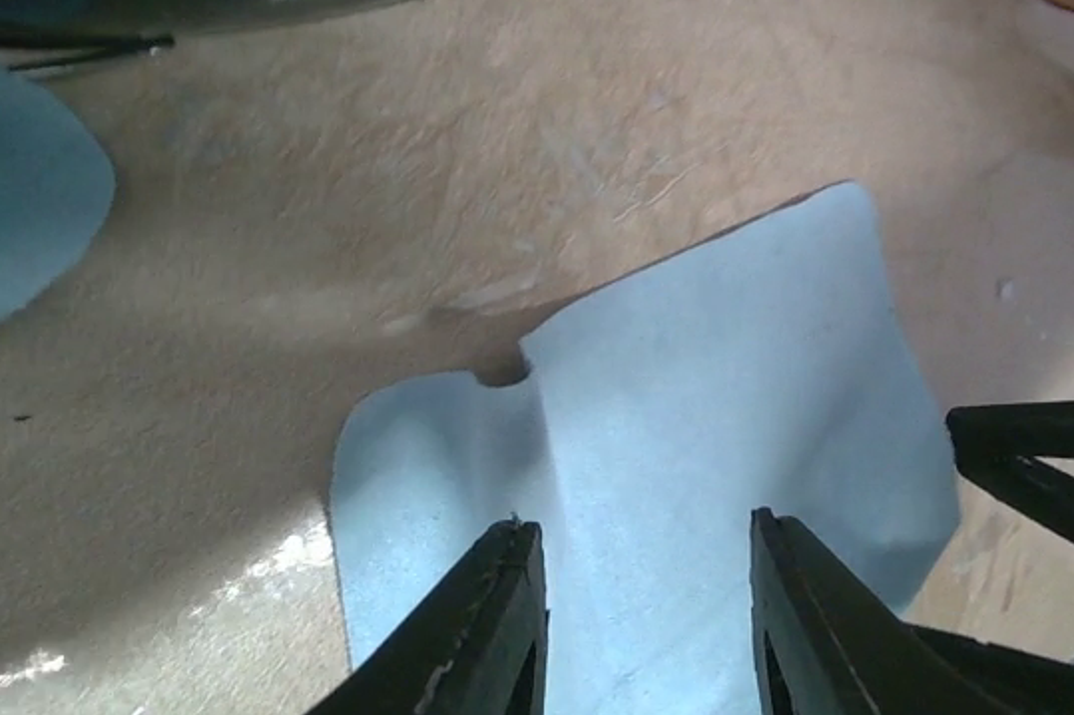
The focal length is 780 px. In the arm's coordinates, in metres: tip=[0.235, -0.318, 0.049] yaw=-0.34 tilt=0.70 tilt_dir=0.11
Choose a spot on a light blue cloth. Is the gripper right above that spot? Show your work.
Light blue cloth: pixel (54, 176)
Going straight down, the gripper lands at: (504, 466)
Gap right in the picture ≈ -0.053 m
Gap up in the picture ≈ 0.047 m
Picture right, in the arm's axes = (cos(yaw), sin(yaw)) = (cos(-0.34), sin(-0.34)) = (0.943, -0.333)
Picture up, in the arm's axes = (-sin(yaw), cos(yaw)) = (0.333, 0.943)
Move = gap right * picture right + gap up * picture up = -0.053 * (0.943, -0.333) + 0.047 * (0.333, 0.943) = (-0.034, 0.062) m
Goal = tip + move = (0.235, -0.318) + (-0.034, 0.062) = (0.201, -0.256) m
Distance to move = sqrt((-0.034)^2 + 0.062^2) = 0.071 m
Lined up (within 0.02 m)? 0.071 >= 0.02, so no
